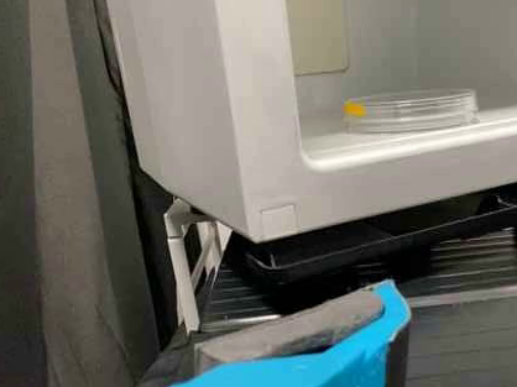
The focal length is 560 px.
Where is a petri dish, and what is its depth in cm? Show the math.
Position in the image: (435, 108)
Opposite edges: (344, 115), (476, 106)
Span in pixels = sqrt((476 - 344)**2 + (115 - 106)**2) = 132 px
True span ~ 8.8 cm
Distance = focal length * true span / span in pixels = 560 * 8.8 / 132 = 37.3 cm
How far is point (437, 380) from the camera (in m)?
0.211
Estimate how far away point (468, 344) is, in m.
0.234
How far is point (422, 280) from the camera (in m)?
0.304
